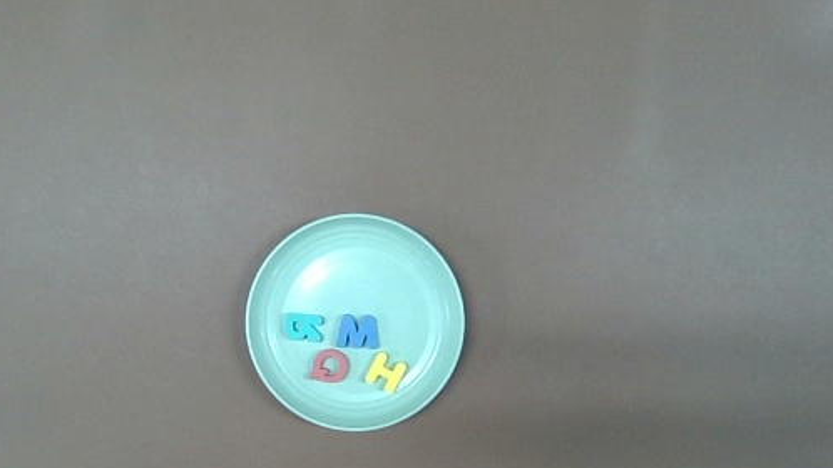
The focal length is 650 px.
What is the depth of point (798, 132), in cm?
60.4
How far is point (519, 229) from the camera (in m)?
0.611
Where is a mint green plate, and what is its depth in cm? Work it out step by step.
Pixel: (353, 298)
Endpoints: (278, 399), (431, 246)
Apparent size = sqrt((431 - 278)^2 + (399 - 246)^2) = 216 px
Real size ≈ 20.0 cm
Distance from the camera = focal length * real size / apparent size = 650 * 20.0 / 216 = 60.2 cm
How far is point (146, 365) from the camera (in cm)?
62.2
